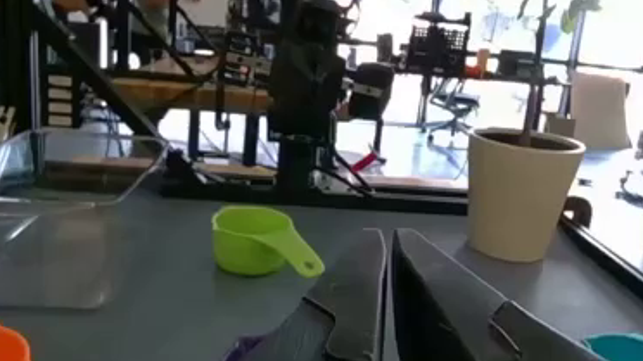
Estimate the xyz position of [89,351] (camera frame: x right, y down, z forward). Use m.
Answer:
(-0.170, 0.125, 0.422)

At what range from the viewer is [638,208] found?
3710 mm

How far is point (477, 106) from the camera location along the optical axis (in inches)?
158.82

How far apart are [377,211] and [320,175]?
97 mm

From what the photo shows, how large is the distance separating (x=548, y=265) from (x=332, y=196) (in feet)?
0.97

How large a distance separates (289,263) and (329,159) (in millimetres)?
235

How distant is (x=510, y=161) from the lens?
61.3 centimetres

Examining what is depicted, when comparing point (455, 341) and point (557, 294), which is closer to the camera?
point (455, 341)

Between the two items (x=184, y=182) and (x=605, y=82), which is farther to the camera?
(x=605, y=82)

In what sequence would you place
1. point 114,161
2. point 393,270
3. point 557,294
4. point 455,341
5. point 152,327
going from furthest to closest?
point 114,161 > point 557,294 > point 152,327 > point 393,270 > point 455,341

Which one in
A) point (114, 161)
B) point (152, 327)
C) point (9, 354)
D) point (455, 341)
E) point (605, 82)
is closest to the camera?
point (455, 341)

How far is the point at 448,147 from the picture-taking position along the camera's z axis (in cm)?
380.5

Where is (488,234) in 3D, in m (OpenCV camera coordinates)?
(0.196, 0.063, 0.653)

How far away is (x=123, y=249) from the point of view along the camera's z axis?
0.52m

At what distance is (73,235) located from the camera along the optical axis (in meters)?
0.46

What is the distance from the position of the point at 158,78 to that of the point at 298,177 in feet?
4.58

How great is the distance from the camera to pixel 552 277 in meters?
0.60

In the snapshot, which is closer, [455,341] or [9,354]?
[455,341]

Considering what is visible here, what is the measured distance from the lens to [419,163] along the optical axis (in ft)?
10.71

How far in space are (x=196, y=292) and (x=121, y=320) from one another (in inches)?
2.87

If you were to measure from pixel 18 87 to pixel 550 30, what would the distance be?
0.67 m

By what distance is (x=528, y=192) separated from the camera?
0.62 m

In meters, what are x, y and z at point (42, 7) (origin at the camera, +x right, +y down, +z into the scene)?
(-0.357, -0.222, 0.731)
